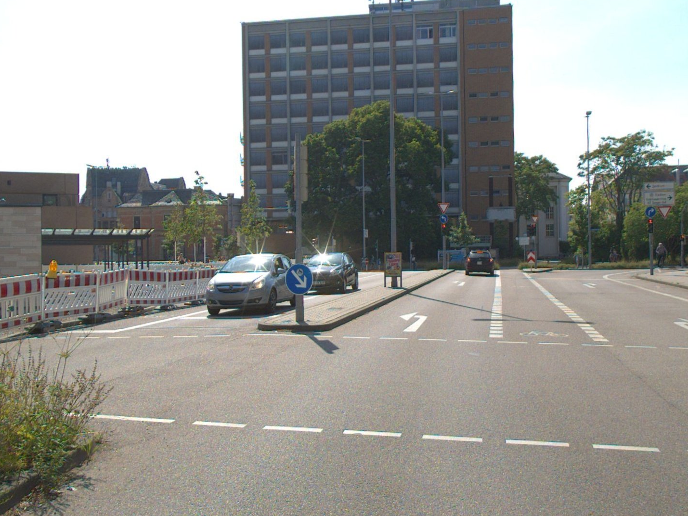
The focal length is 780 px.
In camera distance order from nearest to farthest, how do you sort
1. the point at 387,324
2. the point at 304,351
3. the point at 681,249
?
the point at 304,351, the point at 387,324, the point at 681,249

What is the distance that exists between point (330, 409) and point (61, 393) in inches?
106

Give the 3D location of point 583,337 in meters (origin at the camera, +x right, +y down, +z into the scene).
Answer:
(4.34, 1.37, 14.14)

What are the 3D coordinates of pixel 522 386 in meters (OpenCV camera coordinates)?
(2.05, 1.41, 8.99)

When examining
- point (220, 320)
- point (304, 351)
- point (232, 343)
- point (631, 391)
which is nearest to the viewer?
point (631, 391)

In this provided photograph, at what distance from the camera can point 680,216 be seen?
7855 centimetres

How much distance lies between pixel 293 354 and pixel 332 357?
0.74m

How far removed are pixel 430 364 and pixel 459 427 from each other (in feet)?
13.1

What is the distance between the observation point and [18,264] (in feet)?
73.1

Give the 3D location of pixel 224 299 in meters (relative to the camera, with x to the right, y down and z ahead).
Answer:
(-2.89, 0.96, 18.81)

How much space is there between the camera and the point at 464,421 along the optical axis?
23.8 ft

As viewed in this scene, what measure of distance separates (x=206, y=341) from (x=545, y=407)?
24.0ft

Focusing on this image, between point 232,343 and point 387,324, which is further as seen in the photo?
point 387,324

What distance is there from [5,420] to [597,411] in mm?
5353

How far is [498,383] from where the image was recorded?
915 cm

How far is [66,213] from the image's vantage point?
164 ft

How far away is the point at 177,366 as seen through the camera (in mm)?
10375

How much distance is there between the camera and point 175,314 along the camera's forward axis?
20.4m

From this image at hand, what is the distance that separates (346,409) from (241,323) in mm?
9863

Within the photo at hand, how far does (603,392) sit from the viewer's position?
8635 mm

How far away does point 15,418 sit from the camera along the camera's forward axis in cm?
542

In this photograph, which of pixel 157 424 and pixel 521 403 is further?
pixel 521 403
